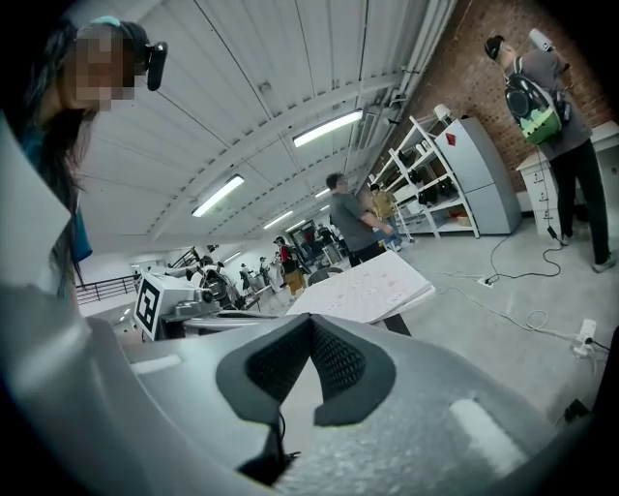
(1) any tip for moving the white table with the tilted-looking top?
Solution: Clear the top, then lift with two people
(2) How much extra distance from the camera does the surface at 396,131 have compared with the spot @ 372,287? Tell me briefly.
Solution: 1.93 metres behind.
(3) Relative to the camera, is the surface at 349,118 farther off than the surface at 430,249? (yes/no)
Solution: No.
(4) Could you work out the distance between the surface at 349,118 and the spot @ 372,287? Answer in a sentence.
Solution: That's roughly 2.43 metres.
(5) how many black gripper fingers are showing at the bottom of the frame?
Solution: Two
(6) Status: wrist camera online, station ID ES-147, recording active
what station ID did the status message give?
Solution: The station ID is ES-147.
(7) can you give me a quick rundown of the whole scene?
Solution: It's a large indoor workspace with a white ceiling, strip lights and a brick wall on one side. Several people are standing around, including one close by with a head-mounted device and one wearing a backpack with green on it. There's a white table in the middle, shelving and a tall grey cabinet behind it, and cables running across the floor.
